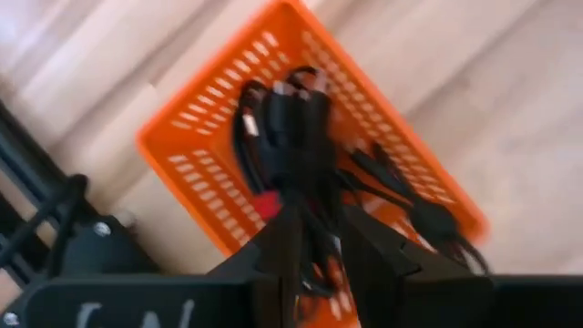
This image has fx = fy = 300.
(1) Before grasping the basket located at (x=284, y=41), what lateral and vertical alignment move is needed?
(A) 16 mm left and 65 mm down
(B) 16 mm left and 65 mm up
Solution: B
